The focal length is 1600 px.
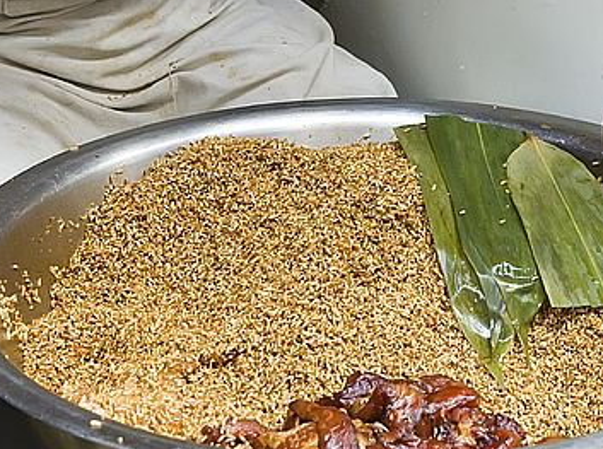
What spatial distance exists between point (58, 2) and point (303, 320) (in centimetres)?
63

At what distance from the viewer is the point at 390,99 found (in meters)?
1.97

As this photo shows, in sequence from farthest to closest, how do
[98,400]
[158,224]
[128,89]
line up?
[128,89]
[158,224]
[98,400]

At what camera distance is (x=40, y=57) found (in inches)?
79.0

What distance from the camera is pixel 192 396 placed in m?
1.50

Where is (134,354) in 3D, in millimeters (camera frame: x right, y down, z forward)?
(-163, 126, 1561)

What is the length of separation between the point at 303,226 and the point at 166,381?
1.02ft

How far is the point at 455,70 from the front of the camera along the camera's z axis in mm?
2268

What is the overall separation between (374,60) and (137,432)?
1.31 meters

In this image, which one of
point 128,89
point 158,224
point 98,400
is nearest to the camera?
point 98,400

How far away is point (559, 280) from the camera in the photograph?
1.63m

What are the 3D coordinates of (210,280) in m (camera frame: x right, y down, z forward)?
(-0.10, 0.06, 1.69)

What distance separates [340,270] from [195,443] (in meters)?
0.43

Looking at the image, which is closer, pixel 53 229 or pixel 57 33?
pixel 53 229

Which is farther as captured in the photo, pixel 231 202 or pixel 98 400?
pixel 231 202

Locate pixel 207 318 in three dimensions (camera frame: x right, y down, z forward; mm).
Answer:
(-95, 95, 1629)

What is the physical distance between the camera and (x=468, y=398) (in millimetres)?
1454

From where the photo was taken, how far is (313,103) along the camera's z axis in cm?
197

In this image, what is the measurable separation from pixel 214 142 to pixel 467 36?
1.62 feet

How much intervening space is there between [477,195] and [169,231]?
340 millimetres

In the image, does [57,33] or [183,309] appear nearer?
[183,309]

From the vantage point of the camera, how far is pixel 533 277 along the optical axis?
1.66 metres

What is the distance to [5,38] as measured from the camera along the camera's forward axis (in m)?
2.01
